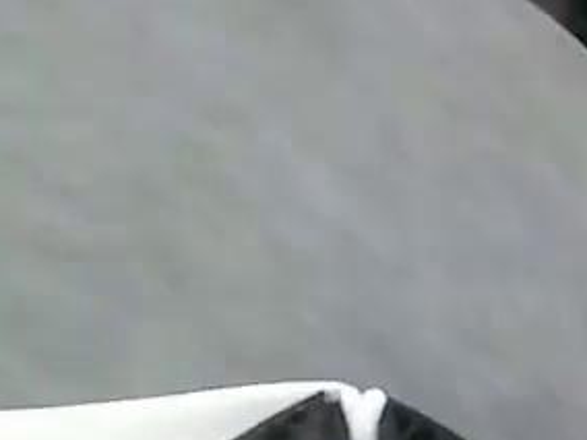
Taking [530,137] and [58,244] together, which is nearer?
[58,244]

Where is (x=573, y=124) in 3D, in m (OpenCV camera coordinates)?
(0.118, -0.041, 0.389)

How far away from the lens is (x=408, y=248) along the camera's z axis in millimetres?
350

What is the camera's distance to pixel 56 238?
31.4 cm

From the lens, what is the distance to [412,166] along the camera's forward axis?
36.0cm

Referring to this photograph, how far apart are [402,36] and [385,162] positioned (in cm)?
5.4

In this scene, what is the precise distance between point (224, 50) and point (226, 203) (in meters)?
0.06

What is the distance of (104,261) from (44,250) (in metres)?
0.02

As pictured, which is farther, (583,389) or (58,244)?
(583,389)

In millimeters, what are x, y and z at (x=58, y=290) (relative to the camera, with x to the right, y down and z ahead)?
(-74, 23, 309)

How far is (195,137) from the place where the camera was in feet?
1.10

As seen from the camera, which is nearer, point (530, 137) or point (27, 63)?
point (27, 63)

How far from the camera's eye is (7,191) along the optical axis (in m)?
0.31

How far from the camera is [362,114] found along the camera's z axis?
359 millimetres

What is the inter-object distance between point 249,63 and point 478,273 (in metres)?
0.12

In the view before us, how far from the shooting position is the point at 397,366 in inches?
13.25

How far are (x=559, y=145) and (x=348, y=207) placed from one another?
10.1 cm

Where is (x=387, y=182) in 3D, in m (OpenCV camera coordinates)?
(0.035, -0.014, 0.355)

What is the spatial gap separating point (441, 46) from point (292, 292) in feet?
0.40

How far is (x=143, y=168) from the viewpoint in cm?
32.8

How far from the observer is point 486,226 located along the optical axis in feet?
1.19
